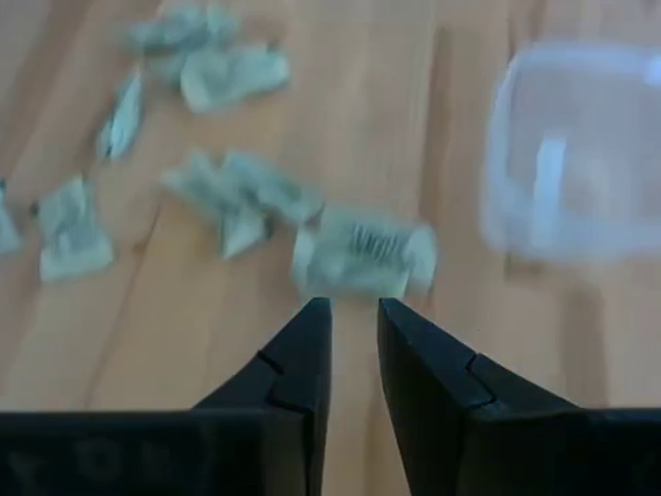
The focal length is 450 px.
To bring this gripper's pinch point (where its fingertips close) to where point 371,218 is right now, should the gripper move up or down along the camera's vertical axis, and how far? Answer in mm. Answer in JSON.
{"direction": "up", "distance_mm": 32}

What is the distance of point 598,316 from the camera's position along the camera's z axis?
20.2 centimetres

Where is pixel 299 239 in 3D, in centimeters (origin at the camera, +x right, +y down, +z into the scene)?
(-1.4, -0.4, 20.7)

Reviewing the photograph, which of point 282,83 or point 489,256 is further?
point 282,83

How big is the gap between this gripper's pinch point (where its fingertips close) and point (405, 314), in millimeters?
15

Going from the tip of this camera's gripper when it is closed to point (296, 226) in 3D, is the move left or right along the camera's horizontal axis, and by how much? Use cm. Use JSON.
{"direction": "left", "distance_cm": 2.5}

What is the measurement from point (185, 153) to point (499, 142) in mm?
166

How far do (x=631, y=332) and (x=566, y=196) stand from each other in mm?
69

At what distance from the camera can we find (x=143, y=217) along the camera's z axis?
229 millimetres

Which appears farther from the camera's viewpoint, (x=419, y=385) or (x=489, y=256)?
(x=489, y=256)

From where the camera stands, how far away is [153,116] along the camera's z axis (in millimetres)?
252

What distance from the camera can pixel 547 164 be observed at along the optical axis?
0.756 ft

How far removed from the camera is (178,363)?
0.20 meters

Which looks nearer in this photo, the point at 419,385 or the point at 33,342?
the point at 419,385

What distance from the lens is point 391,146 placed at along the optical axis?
239 mm

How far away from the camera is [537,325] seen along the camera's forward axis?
0.20m

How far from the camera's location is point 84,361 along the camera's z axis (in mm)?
203

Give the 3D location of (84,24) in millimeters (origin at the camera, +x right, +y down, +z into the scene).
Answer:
(-158, -144, 281)

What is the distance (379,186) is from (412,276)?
51 mm

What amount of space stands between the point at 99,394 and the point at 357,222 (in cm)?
14.1

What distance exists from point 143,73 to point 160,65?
0.041ft

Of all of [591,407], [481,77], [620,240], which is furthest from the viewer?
[481,77]

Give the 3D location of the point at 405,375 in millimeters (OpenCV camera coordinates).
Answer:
(14, 25, 87)

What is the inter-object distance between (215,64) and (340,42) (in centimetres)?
7.5

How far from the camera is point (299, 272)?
20.3cm

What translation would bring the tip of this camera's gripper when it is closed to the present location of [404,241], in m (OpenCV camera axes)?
(0.026, -0.021, 0.104)

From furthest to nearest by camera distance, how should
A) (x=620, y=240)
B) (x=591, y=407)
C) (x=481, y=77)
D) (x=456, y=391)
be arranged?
(x=481, y=77) → (x=620, y=240) → (x=591, y=407) → (x=456, y=391)
